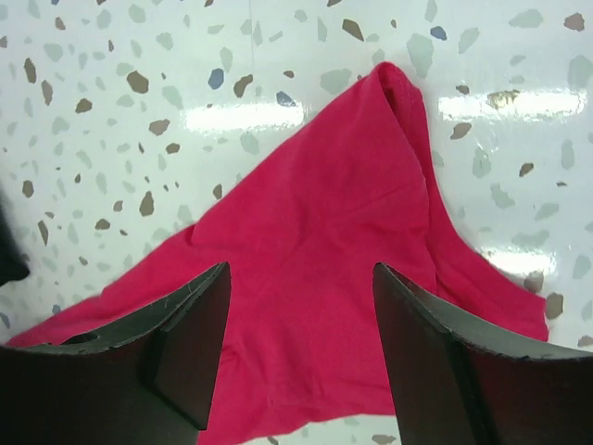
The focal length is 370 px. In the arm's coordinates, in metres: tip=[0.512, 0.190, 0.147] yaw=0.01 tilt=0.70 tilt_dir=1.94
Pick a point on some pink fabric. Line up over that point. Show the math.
Pink fabric: pixel (345, 199)
Going straight down, the gripper lands at: (350, 215)
Offset right in the picture ≈ -0.004 m
Offset up in the picture ≈ 0.012 m
Picture right, in the arm's axes = (cos(yaw), sin(yaw)) = (cos(0.01), sin(0.01)) = (1.000, 0.010)
Picture up, in the arm's axes = (-sin(yaw), cos(yaw)) = (-0.010, 1.000)
Move = offset right · picture right + offset up · picture up = -0.004 · (1.000, 0.010) + 0.012 · (-0.010, 1.000) = (-0.004, 0.012) m
Target = tip + move = (0.512, 0.190) + (-0.004, 0.012) = (0.508, 0.202) m
Distance to move = √((-0.004)² + 0.012²) = 0.013 m
Lined up before the move (within 0.02 m)? 0.013 < 0.02, so yes
